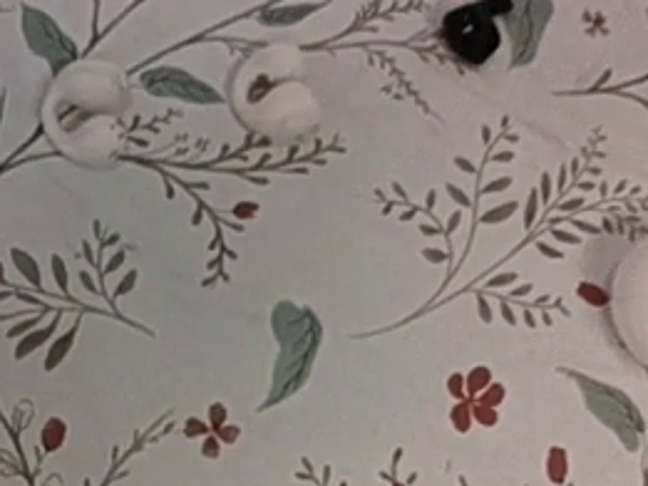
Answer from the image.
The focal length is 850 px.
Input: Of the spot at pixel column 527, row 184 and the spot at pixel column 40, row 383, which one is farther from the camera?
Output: spot at pixel column 527, row 184
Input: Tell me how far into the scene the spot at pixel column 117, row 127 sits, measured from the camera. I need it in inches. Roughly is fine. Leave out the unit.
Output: 8
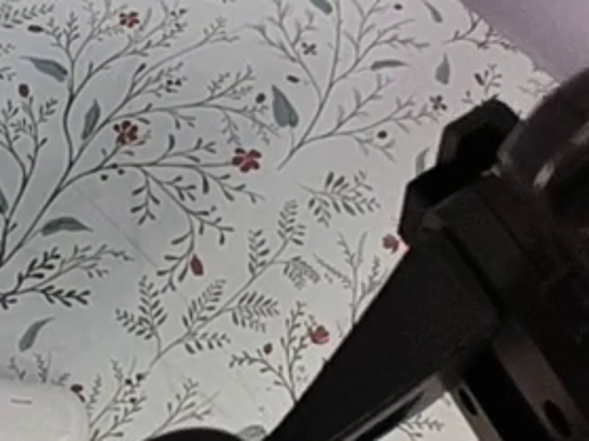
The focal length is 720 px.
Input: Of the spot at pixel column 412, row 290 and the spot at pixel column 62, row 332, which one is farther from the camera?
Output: spot at pixel column 62, row 332
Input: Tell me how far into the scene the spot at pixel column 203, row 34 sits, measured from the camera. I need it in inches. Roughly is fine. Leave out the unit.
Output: 19
